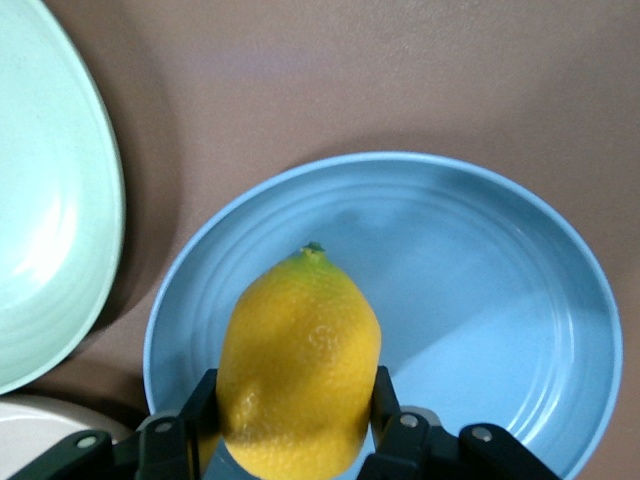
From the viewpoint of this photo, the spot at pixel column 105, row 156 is 6 inches away.
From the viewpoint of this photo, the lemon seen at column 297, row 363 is 5 inches away.
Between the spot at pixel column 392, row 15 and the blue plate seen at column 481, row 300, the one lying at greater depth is the blue plate seen at column 481, row 300.
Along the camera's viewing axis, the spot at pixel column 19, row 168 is 6 inches out.
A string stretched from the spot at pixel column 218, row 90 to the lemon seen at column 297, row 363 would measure 4 inches.
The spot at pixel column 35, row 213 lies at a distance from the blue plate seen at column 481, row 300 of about 8 inches.
